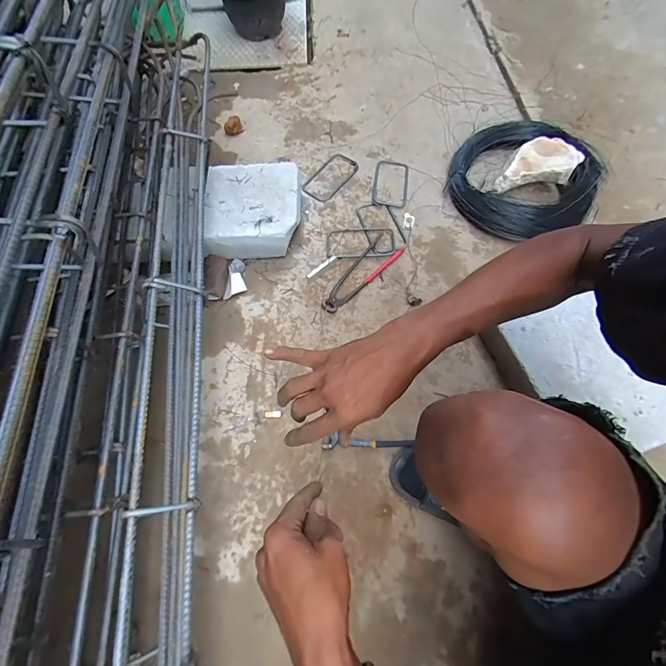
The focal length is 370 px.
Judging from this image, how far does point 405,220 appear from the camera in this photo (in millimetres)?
805

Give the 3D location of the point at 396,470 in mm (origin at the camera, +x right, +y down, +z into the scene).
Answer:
(102, 220, 585)

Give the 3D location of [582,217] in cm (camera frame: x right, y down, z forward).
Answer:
(52.4, -24.3, 77.0)

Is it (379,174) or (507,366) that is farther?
(379,174)

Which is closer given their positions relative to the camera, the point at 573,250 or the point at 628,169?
the point at 573,250

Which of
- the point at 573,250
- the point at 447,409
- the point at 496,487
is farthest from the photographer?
the point at 573,250

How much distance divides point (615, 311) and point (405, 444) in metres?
0.367

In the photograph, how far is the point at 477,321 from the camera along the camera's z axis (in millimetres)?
359

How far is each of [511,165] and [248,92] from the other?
2.403 ft

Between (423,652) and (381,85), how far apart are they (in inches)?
48.82

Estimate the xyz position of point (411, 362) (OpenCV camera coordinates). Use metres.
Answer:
(0.073, 0.028, 0.340)

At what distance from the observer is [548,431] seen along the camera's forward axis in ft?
0.678

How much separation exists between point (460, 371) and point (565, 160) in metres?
0.496

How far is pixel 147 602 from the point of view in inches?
20.91

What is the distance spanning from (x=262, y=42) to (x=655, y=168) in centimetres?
106.6

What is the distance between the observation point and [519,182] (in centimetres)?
76.1

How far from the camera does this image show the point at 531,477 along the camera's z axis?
19.5cm

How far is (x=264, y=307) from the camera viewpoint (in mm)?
728

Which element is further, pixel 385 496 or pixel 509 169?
pixel 509 169

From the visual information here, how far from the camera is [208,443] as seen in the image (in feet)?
2.049

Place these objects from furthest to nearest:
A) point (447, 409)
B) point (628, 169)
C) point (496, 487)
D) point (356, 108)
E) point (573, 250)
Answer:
point (356, 108) > point (628, 169) > point (573, 250) > point (447, 409) > point (496, 487)

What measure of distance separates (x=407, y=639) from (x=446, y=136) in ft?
3.160

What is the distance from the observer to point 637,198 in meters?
0.791
